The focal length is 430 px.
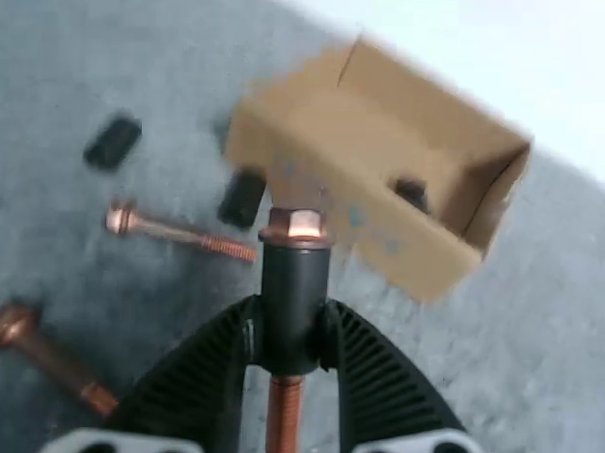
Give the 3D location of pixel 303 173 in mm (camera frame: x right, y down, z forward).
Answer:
(1, -29, 236)

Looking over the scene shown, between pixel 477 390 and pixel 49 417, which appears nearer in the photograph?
pixel 49 417

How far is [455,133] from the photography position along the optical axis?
1.081ft

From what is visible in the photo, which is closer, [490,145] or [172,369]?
[172,369]

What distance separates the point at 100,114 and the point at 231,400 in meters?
0.230

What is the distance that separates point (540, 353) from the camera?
0.249 meters

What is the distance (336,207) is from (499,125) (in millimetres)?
156

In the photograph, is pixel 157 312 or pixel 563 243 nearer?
pixel 157 312

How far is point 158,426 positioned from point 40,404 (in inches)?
4.60

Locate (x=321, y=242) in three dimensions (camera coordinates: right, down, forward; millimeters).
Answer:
(5, 4, 120)

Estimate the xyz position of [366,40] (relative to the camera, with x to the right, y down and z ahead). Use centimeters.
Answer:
(4.8, -13.9, 32.7)

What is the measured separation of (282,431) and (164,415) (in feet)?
0.174

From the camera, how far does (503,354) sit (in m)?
0.240

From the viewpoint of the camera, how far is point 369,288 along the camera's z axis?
0.791ft

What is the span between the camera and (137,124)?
25.3 cm

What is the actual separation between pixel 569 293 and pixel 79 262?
296 mm

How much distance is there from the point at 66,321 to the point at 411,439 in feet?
0.528

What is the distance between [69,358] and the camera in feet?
0.571

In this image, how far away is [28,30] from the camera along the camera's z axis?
11.72 inches

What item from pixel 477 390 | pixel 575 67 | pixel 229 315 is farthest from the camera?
pixel 575 67

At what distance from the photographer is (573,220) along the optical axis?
0.346m

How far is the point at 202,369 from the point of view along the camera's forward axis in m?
0.095

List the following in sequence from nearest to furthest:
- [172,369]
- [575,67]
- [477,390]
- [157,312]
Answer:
[172,369]
[157,312]
[477,390]
[575,67]
